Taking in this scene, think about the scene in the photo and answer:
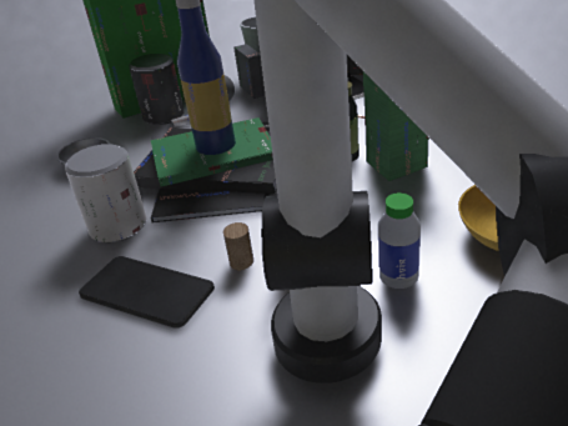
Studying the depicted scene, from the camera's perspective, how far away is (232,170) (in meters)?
0.831

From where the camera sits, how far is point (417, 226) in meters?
0.602

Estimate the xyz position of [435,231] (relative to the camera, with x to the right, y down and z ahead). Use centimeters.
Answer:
(19.5, 2.5, 71.1)

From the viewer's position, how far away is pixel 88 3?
37.53 inches

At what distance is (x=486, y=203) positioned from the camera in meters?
0.720

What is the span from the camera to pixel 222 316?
0.642 m

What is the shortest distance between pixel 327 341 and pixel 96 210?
35.4cm

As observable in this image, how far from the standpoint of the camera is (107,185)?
0.719 m

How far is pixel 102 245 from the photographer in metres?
0.770

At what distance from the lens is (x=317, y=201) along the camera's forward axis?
457mm

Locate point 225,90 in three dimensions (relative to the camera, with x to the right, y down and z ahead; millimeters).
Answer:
(-84, -176, 808)

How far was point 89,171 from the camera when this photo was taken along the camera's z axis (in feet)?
2.318

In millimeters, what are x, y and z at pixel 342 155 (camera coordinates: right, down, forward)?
(47, -46, 447)
